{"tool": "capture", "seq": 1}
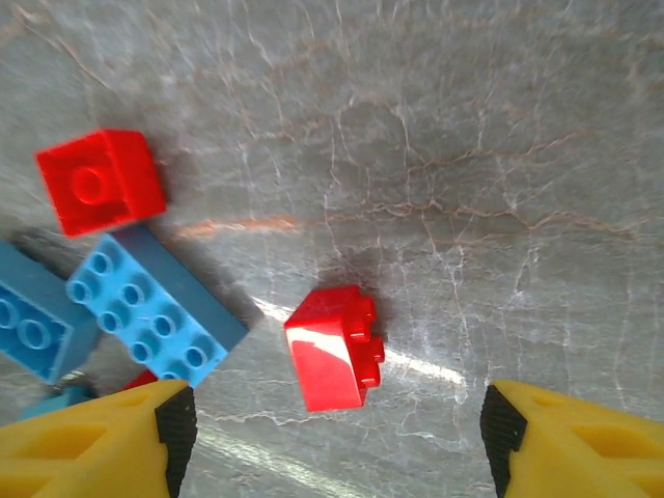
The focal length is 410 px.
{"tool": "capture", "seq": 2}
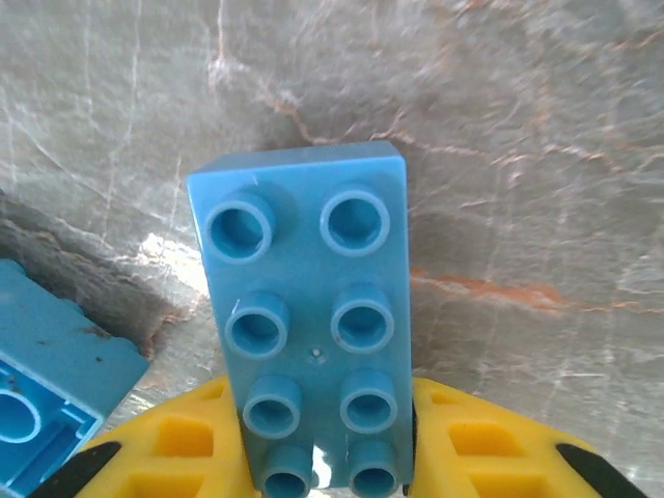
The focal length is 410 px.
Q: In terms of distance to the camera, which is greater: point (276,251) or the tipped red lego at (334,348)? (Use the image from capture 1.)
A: Point (276,251).
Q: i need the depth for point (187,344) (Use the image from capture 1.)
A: 148 millimetres.
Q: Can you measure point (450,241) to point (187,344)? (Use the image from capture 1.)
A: 102 millimetres.
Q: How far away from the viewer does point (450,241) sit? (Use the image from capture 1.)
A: 141 millimetres.
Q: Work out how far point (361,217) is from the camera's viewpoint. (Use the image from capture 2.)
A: 62 millimetres.
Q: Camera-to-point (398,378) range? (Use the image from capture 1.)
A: 157 millimetres.
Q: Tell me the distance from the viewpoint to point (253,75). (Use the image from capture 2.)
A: 80 millimetres.
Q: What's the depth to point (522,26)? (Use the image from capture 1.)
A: 122 millimetres.
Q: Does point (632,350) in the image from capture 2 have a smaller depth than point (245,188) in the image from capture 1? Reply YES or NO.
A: YES.
